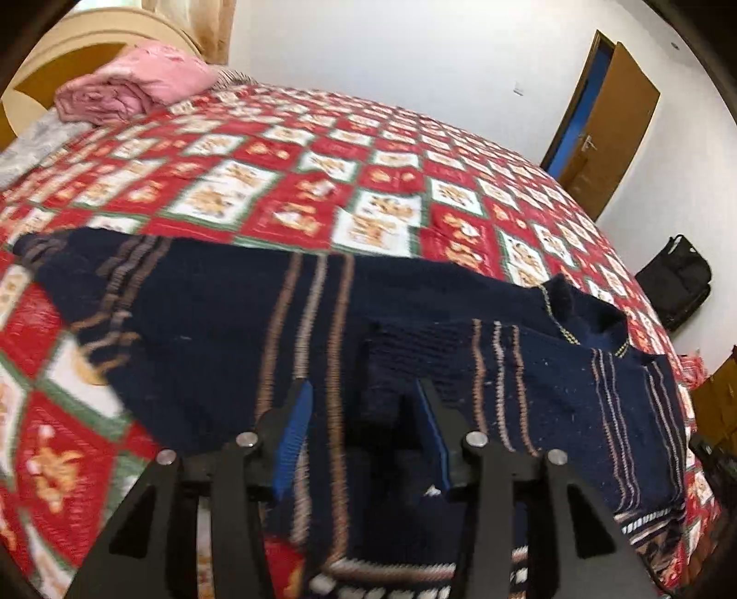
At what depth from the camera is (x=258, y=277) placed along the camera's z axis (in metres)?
0.18

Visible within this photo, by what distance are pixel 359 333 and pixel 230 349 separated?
7.6 cm

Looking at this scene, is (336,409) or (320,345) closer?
(336,409)

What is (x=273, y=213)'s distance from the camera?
25.1cm

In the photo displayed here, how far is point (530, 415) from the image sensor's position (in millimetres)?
146

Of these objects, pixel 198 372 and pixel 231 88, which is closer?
pixel 198 372

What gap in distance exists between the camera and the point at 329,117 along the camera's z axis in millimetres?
553

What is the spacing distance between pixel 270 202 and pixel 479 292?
21.6 cm

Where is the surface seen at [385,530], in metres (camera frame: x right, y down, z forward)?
(0.011, 0.093, 0.096)

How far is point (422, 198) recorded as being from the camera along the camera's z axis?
330 millimetres

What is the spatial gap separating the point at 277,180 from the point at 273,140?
0.15m

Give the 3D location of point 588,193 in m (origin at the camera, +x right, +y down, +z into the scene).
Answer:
(1.764, -0.929, 1.487)

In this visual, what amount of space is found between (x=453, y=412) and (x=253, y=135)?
0.49 meters

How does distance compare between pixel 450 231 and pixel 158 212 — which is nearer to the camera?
pixel 158 212

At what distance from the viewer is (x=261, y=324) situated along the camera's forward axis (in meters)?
0.16

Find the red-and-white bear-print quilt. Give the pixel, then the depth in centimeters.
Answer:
(286, 184), 29.3 centimeters

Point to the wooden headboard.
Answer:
(69,55)

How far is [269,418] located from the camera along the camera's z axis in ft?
0.28

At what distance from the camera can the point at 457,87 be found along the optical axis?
1.37 meters
